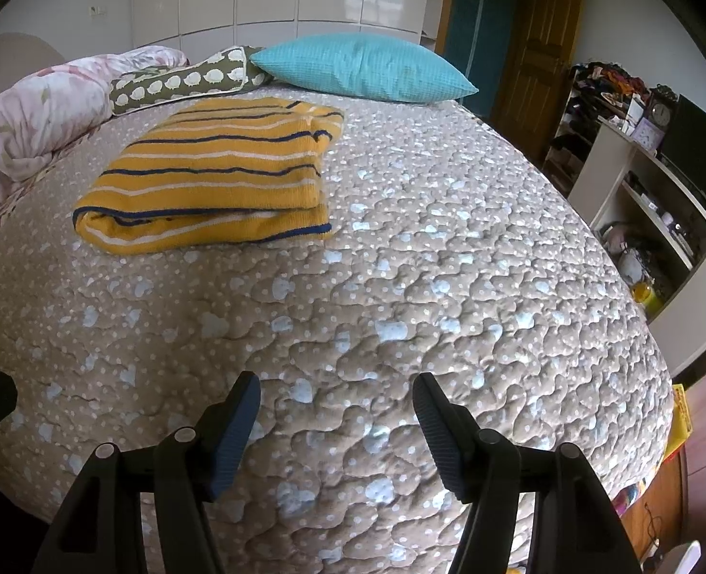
Is the spot at pixel [537, 108] less than 3000 mm out from the lens?
yes
Tell me how far into the scene the spot at pixel [247, 74] sits, measured from the camera. Measure in mm.
458
the spot at pixel [183, 199] vs the spot at pixel [521, 510], which is further away
spot at pixel [183, 199]
What's the z-distance of the spot at pixel [98, 313] from the camera? Measure in mm.
138
How far does the camera sit from the spot at pixel [393, 126]? Measure in mm.
392
i need the depth for the spot at pixel [129, 393]
Measure in mm.
112
